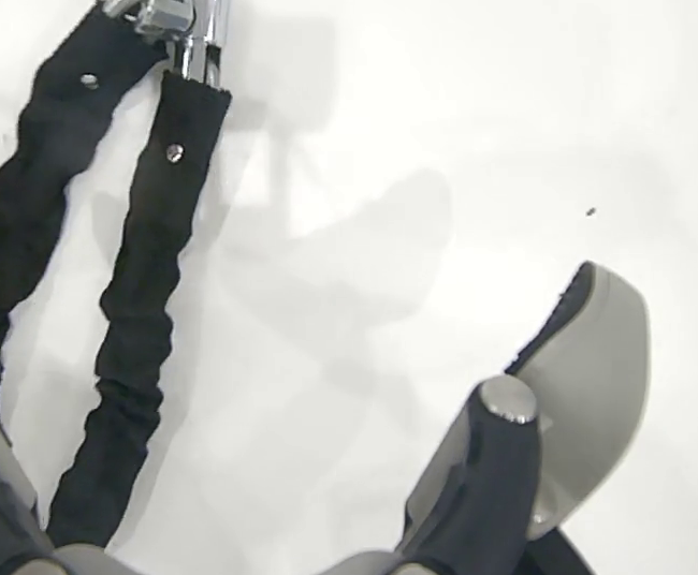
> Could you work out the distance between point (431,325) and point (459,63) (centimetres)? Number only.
10.3
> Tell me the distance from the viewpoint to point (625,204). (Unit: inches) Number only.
8.6
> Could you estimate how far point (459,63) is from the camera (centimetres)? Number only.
19.2
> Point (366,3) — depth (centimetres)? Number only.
18.1
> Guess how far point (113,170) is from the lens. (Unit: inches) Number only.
7.3
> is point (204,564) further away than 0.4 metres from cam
no
